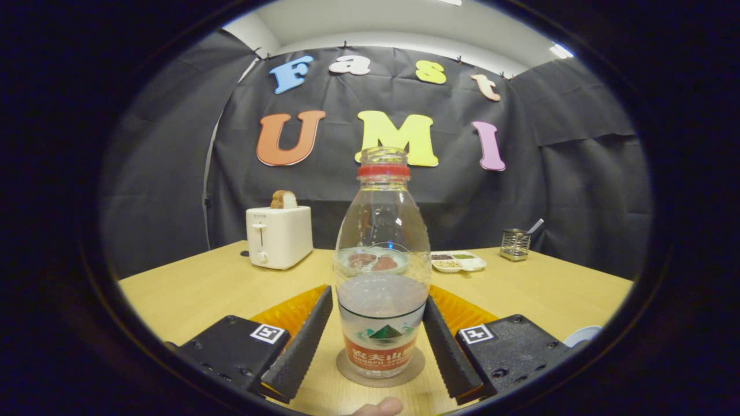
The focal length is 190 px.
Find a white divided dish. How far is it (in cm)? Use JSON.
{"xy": [451, 262], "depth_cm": 45.4}
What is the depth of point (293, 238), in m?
0.43
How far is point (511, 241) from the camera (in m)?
0.49
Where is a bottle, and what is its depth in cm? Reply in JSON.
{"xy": [381, 255], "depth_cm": 9.8}
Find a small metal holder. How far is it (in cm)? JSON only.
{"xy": [515, 243], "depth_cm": 47.2}
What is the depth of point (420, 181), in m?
0.72
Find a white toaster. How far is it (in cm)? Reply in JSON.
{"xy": [278, 226], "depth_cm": 38.4}
